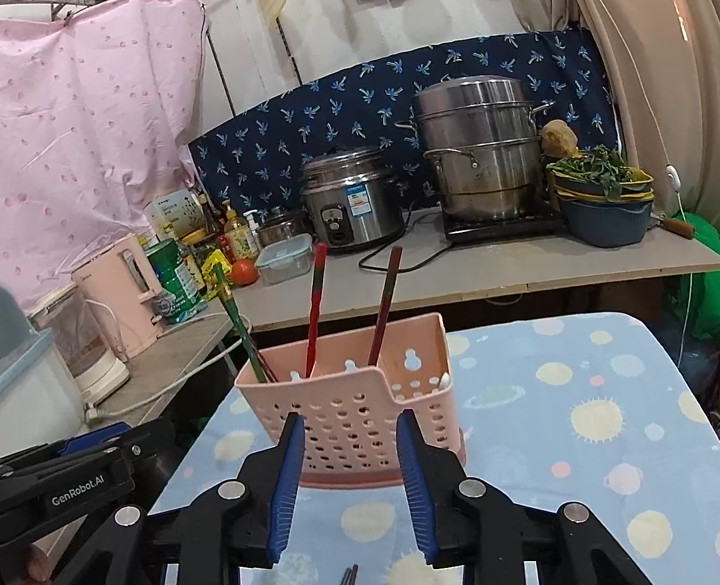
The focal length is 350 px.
Question: Which of these is closer to the viewer: the point at (x=462, y=374) or the point at (x=578, y=130)?
[A] the point at (x=578, y=130)
[B] the point at (x=462, y=374)
Answer: B

Question: Which of these is closer to the viewer: the point at (x=600, y=291) or the point at (x=166, y=311)?
[A] the point at (x=600, y=291)
[B] the point at (x=166, y=311)
Answer: A

Question: Which of these is closer to the viewer: the point at (x=348, y=378) or the point at (x=257, y=502)?
[A] the point at (x=257, y=502)
[B] the point at (x=348, y=378)
Answer: A

Question: Report the point-to-point distance between the point at (x=166, y=311) and the point at (x=600, y=291).
[A] 22.3 inches
[B] 6.8 inches
[C] 40.3 inches
[D] 12.3 inches
Answer: C

Question: What's the depth to the point at (x=352, y=573)?
[A] 6.0 inches
[B] 9.0 inches
Answer: B

Question: Judging from the image, how far is the point at (x=578, y=130) from the point at (x=352, y=573)?
[A] 44.5 inches
[B] 64.0 inches
Answer: A

